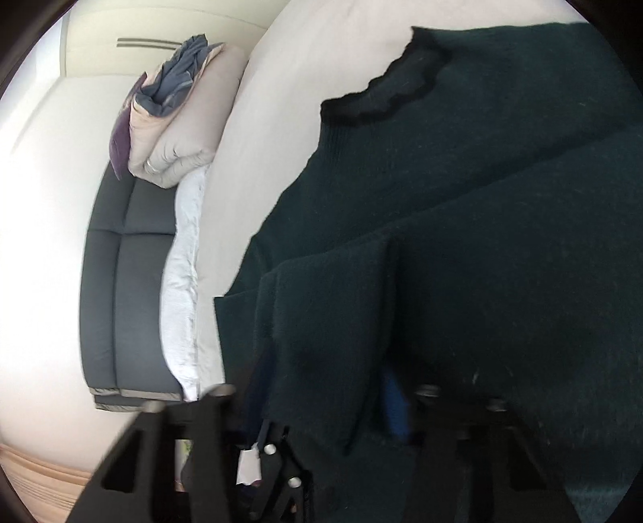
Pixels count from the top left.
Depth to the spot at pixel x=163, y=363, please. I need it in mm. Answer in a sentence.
Along the camera's viewing axis, the spot at pixel x=163, y=363 is 1043 mm out.

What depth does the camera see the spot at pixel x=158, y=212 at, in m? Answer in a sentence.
Along the camera's viewing axis, the spot at pixel x=158, y=212 is 1.137 m out.

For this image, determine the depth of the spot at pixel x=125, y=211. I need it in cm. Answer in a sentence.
The camera sees the spot at pixel x=125, y=211 at a depth of 104.7 cm.

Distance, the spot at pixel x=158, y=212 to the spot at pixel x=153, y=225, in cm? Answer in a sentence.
A string stretched from the spot at pixel x=158, y=212 to the spot at pixel x=153, y=225 would measure 7.9 cm.

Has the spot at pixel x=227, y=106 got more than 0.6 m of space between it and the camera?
Yes.

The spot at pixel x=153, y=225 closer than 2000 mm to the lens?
Yes.

